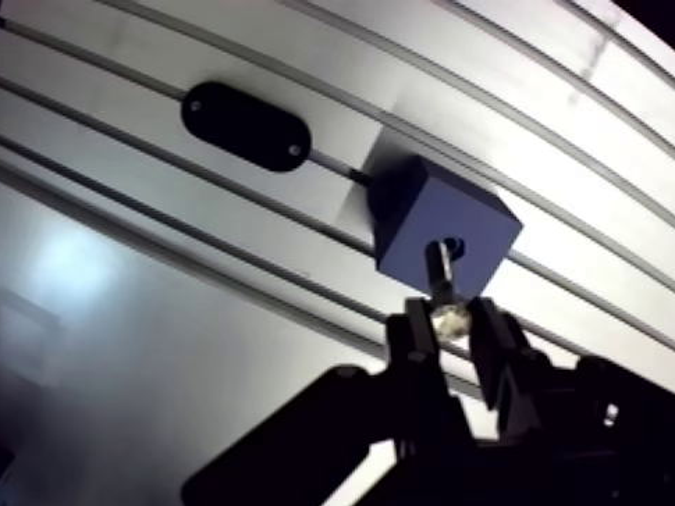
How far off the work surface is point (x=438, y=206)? around 68 mm
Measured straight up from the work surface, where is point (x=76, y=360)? around 0 mm
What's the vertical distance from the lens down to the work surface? around 400 mm
